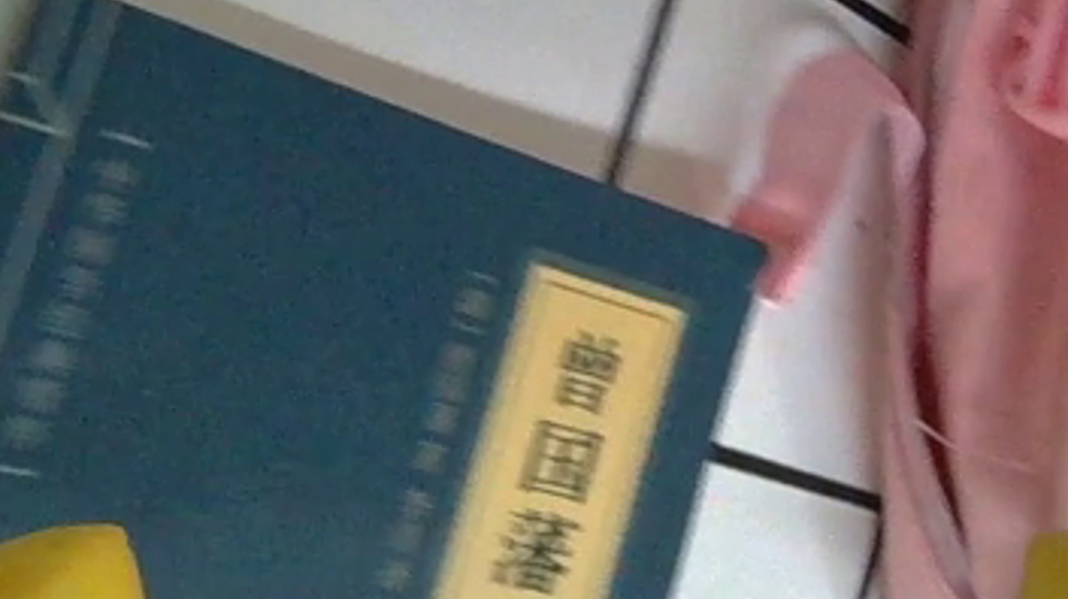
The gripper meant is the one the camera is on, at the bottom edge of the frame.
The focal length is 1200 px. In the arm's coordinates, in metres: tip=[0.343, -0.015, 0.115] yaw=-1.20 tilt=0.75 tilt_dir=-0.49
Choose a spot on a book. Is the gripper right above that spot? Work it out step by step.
Book: pixel (291, 449)
Going straight down, the gripper lands at: (189, 387)
Offset right in the picture ≈ 0.015 m
Offset up in the picture ≈ -0.011 m
Picture right, in the arm's axes = (cos(yaw), sin(yaw)) = (cos(-1.20), sin(-1.20)) = (0.362, -0.932)
Picture up, in the arm's axes = (-sin(yaw), cos(yaw)) = (0.932, 0.362)
Move = offset right × picture right + offset up × picture up = 0.015 × (0.362, -0.932) + (-0.011) × (0.932, 0.362) = (-0.005, -0.018) m
Target = tip + move = (0.343, -0.015) + (-0.005, -0.018) = (0.338, -0.033) m
Length of the move = √((-0.005)² + (-0.018)²) = 0.019 m
Lined up (within 0.02 m)? 0.019 < 0.02, so yes
